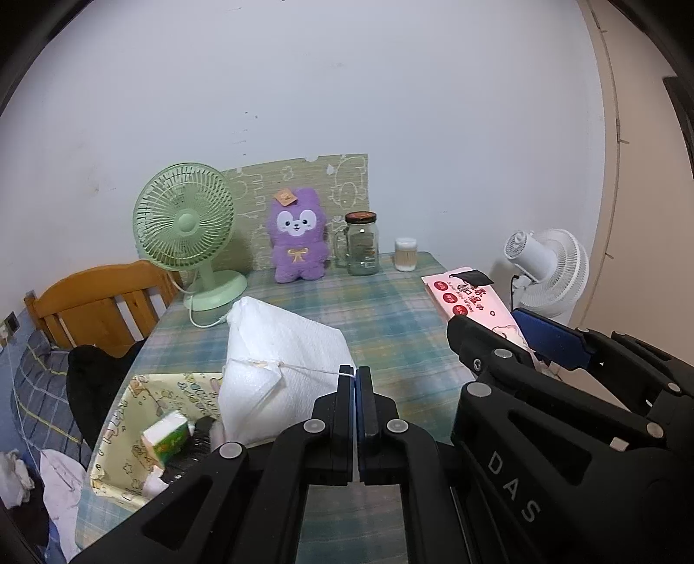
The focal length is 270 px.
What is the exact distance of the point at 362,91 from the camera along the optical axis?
1.646 ft

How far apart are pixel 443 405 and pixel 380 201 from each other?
53.2 cm

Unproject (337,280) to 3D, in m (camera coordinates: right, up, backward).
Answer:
(-0.028, 0.051, -0.614)

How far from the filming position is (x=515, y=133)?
591mm

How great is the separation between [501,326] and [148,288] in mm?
872

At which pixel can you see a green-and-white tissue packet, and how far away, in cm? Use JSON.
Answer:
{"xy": [167, 438], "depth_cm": 19.4}

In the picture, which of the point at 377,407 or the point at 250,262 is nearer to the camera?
the point at 377,407

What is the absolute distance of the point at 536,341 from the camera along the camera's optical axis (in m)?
0.116

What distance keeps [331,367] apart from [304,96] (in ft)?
2.111

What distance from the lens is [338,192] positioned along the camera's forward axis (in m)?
0.634

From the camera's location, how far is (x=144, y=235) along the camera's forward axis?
377mm

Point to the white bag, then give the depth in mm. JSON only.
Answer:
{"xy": [278, 347], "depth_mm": 109}

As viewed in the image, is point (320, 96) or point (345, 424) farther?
point (320, 96)

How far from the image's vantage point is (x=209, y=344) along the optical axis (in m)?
0.439

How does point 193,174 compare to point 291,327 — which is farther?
point 193,174

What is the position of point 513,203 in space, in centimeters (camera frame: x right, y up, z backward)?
(53.8, 32.7, -71.5)

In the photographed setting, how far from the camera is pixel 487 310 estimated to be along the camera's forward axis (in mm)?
133

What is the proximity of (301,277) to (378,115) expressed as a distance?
45.3 centimetres

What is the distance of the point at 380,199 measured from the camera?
2.163ft
